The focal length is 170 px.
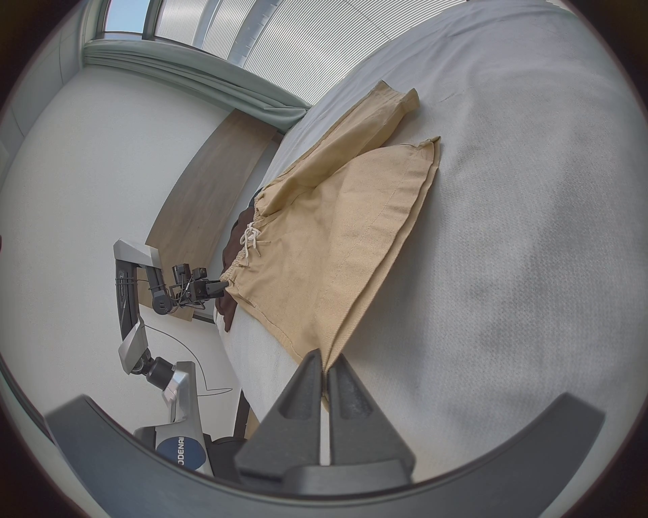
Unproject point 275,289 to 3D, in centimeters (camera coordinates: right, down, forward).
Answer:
(-6.9, 4.5, 24.9)

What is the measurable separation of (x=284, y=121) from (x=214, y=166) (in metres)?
0.586

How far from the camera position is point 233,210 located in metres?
0.992

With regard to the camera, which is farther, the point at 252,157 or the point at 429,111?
the point at 252,157

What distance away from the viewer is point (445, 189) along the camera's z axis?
0.113m

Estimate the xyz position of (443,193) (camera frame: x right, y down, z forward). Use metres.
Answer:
(0.094, -0.051, 0.114)

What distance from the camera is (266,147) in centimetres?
114.6

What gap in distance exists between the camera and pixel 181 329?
0.766 metres

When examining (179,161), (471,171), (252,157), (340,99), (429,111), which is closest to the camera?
(471,171)

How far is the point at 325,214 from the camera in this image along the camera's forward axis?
0.219 metres

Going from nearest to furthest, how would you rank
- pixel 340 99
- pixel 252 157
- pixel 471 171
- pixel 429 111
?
pixel 471 171, pixel 429 111, pixel 340 99, pixel 252 157

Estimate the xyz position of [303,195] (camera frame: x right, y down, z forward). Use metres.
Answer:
(-0.033, -0.111, 0.294)

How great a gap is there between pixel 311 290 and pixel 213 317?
966mm

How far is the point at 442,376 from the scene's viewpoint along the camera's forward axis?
75 mm

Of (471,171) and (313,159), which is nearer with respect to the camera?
(471,171)

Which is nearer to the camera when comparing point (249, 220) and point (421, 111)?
point (421, 111)

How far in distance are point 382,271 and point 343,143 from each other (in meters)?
0.182

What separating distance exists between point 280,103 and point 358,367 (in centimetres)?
147.8

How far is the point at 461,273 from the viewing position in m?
0.089

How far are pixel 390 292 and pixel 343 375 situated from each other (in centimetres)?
7.7

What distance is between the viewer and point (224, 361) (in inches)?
34.58

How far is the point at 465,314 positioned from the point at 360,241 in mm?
79

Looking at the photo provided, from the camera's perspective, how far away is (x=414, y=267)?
0.384ft
